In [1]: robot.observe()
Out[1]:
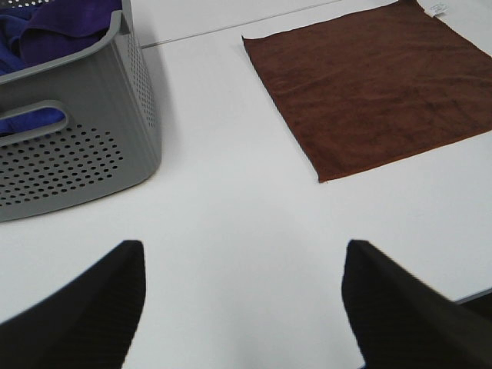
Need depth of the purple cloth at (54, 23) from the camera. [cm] Approx. 51.1cm.
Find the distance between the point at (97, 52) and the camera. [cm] Approx. 33.7cm.
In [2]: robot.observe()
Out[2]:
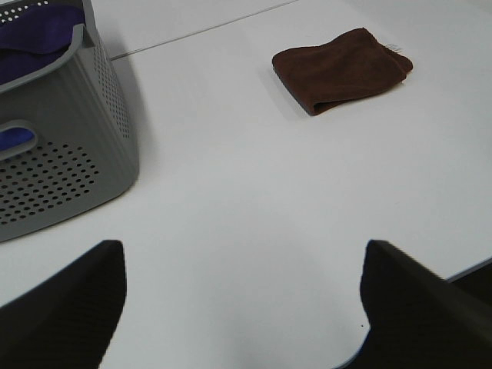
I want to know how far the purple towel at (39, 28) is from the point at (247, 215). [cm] Approx. 39.1cm.
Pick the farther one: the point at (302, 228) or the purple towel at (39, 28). The purple towel at (39, 28).
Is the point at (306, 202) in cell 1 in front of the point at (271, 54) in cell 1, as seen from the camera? Yes.
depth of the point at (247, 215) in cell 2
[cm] Approx. 43.2cm.
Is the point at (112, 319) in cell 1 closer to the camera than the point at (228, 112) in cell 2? Yes.
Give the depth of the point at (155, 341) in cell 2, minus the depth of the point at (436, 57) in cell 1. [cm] -22.5cm.
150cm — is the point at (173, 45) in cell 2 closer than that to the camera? Yes.
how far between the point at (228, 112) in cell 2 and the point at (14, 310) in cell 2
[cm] Approx. 48.7cm.
